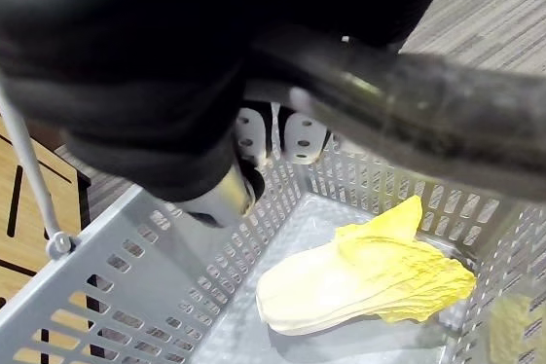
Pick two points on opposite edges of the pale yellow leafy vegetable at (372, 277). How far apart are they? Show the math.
Physical size ~ 16.2 cm
Opposite edges: (268, 322), (437, 250)
Size in the image = sqrt((437 - 268)**2 + (322 - 250)**2) = 184 px
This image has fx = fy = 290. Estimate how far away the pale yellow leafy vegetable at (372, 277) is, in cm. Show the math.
Distance from the camera = focal length * physical size / size in the image = 290 * 16.2 / 184 = 25.5 cm
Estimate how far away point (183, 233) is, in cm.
23.9
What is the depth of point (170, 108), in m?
0.06
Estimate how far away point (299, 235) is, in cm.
35.5
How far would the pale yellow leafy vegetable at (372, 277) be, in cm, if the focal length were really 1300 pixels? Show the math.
Distance from the camera = focal length * physical size / size in the image = 1300 * 16.2 / 184 = 114.5 cm
